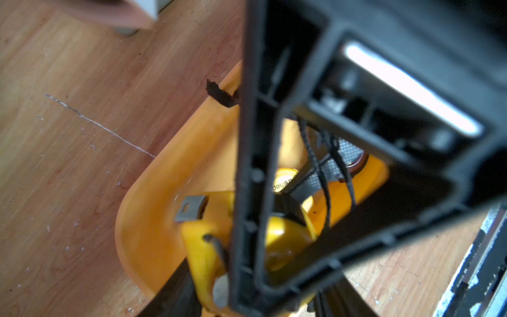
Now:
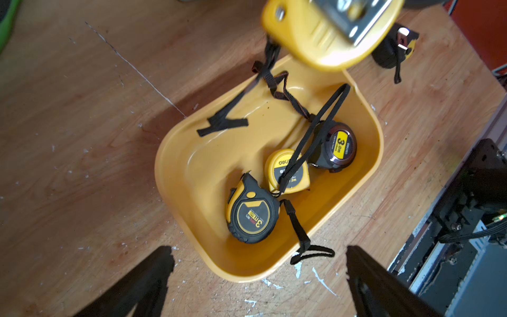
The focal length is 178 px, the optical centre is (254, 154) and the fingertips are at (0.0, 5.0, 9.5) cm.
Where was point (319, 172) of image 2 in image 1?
[329, 183]
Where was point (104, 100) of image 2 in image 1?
[80, 167]
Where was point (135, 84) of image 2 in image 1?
[104, 142]
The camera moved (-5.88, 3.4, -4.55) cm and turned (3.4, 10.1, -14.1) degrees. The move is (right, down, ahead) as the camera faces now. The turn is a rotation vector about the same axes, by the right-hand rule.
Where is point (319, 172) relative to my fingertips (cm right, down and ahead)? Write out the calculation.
Same point in image 1: (329, 183)
Lens distortion: small
Corrected for the turn = (329, 183) rotated by (-3.4, -10.1, 14.1) degrees = (285, 205)
Disparity in x = 285 - 319 = -34 px
Pixels from centre = 285 - 254 = 31 px
Depth = (focal length * move right - pixels from centre * move ahead) / disparity = (178 * (-5.88) - 31 * (-4.55)) / (-34) = (-1046.64 - (-141.05)) / (-34) = -905.59 / (-34) = 26.6 cm
Right of the camera ~ 9.7 cm
Down from the camera ~ 2.5 cm
From the fingertips = (right, down, depth) - fingertips = (9.7, 2.5, 26.6) - (0.0, 5.0, 9.5) = (9.7, -2.5, 17.1) cm
Between the fingers? no
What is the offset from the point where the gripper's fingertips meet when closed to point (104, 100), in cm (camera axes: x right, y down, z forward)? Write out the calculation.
Same point in image 1: (80, 167)
Lens distortion: small
Corrected for the turn = (80, 167) rotated by (-3.4, -10.1, 14.1) degrees = (7, 125)
Disparity in x = 7 - 104 = -97 px
Pixels from centre = 7 - 254 = -247 px
Depth = (focal length * move right - pixels from centre * move ahead) / disparity = (178 * (-5.88) - (-247) * (-4.55)) / (-97) = (-1046.64 - 1123.85) / (-97) = -2170.49 / (-97) = 22.4 cm
Right of the camera ~ -19.0 cm
Down from the camera ~ -6.4 cm
From the fingertips = (right, down, depth) - fingertips = (-19.0, -6.4, 22.4) - (0.0, 5.0, 9.5) = (-19.0, -11.4, 12.9) cm
Between the fingers? no
